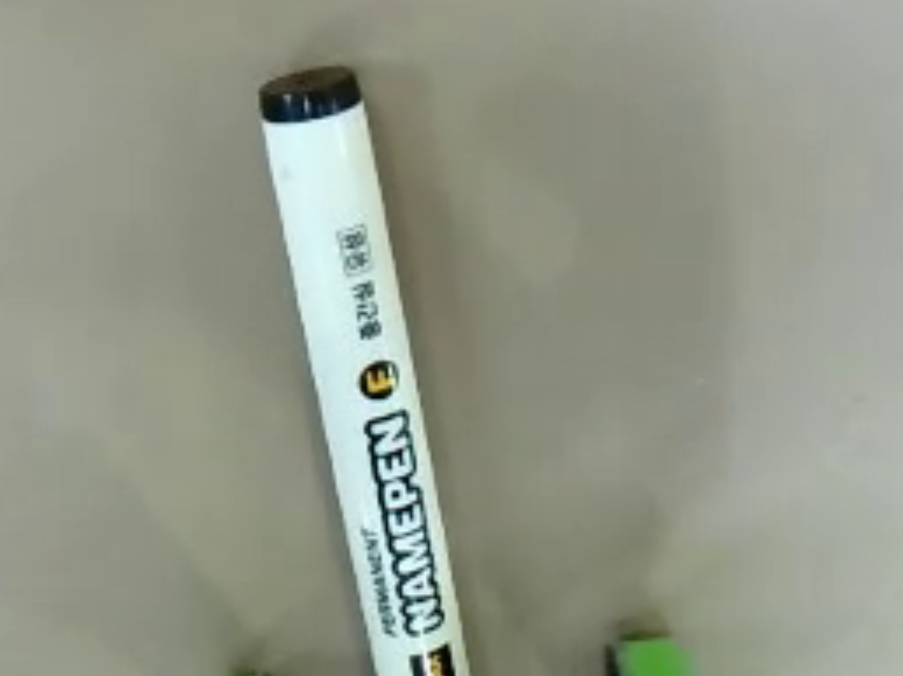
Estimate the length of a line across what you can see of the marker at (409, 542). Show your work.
Physical size ≈ 1.1 cm
Endpoints: (350, 552), (447, 536)
Size in the image = √((447 - 350)² + (552 - 536)²) = 98 px
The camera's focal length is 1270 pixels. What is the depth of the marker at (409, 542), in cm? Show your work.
Distance from the camera = focal length · physical size / size in the image = 1270 · 1.1 / 98 = 14.3 cm
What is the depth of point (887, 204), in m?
0.125
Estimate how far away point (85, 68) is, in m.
0.122
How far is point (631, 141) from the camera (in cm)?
12.3
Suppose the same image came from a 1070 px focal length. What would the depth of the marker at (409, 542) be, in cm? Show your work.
Distance from the camera = focal length · physical size / size in the image = 1070 · 1.1 / 98 = 12.0 cm
